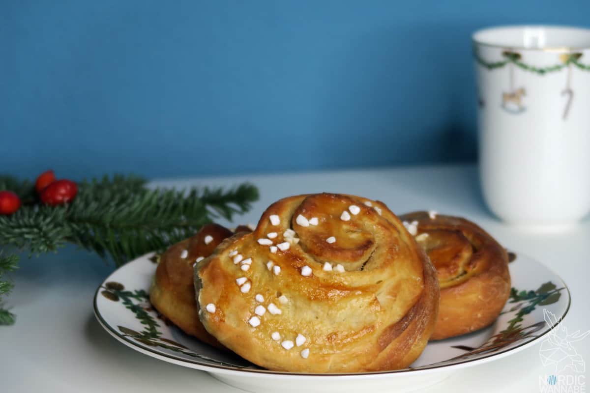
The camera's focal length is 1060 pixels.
**Question:** Of the red berry @ 59,192 and the swirled pastry @ 322,289, which lies nearer to the camera?
**Answer:** The swirled pastry sits closer.

**Question:** In this picture, how far from the camera is point 499,321 in inches?
**Answer:** The depth is 18.9 inches.

**Question:** Less than 40 inches from the camera: is that where the plate rim @ 315,375 is?
**Answer:** Yes

